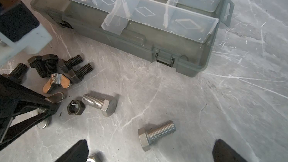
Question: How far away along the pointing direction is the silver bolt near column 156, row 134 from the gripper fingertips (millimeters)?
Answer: Looks like 57 mm.

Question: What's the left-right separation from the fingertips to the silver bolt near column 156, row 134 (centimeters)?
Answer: Best guess: 1 cm right.

